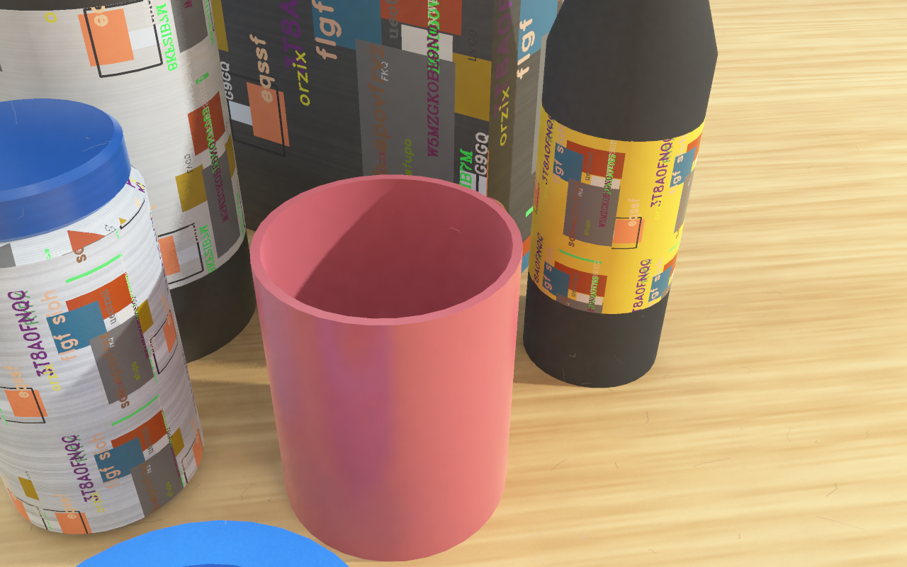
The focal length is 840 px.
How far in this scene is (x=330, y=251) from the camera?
299mm

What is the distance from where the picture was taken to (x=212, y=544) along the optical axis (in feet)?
0.770

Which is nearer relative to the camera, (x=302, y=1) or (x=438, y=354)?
(x=438, y=354)

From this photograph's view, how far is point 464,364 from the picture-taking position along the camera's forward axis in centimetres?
24.4

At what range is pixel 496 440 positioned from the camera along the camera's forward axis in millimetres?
280

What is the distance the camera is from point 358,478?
26.3 centimetres

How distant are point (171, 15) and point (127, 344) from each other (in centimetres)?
11.7

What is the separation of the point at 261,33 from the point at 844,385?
296 millimetres

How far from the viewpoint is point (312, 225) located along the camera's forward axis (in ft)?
0.944

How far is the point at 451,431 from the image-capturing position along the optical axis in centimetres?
25.7

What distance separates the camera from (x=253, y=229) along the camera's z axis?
0.451m

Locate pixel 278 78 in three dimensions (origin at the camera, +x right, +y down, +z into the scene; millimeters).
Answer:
(-80, -93, 384)

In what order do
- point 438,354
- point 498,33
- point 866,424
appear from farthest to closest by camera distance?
point 866,424
point 498,33
point 438,354

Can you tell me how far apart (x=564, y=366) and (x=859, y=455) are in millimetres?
119

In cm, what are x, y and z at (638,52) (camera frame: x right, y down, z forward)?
(6.0, -7.5, 27.4)

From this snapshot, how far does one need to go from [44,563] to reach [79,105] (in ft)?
0.501

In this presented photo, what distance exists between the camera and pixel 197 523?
0.240 meters

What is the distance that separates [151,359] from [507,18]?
179 millimetres

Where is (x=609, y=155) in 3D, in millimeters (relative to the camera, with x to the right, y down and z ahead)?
(54, -44, 294)

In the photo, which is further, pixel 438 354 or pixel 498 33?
pixel 498 33

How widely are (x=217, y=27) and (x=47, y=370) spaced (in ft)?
0.664

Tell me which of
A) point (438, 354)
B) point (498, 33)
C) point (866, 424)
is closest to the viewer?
point (438, 354)
